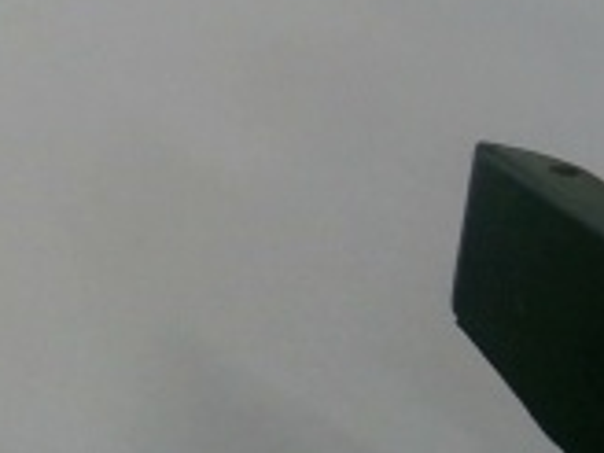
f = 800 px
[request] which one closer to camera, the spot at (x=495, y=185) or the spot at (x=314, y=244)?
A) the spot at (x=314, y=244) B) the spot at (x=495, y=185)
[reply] B) the spot at (x=495, y=185)
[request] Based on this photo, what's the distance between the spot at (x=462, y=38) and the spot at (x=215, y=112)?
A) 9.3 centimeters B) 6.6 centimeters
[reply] B) 6.6 centimeters
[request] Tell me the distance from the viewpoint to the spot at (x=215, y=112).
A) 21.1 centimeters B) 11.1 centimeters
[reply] A) 21.1 centimeters
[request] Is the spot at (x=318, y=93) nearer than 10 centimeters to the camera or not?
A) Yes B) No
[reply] B) No
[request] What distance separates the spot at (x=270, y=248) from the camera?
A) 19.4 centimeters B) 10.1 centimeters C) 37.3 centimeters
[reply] A) 19.4 centimeters
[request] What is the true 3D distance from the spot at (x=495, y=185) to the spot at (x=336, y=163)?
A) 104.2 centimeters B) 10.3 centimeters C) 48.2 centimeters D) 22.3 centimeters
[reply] B) 10.3 centimeters
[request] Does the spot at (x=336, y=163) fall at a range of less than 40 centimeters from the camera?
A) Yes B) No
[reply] A) Yes
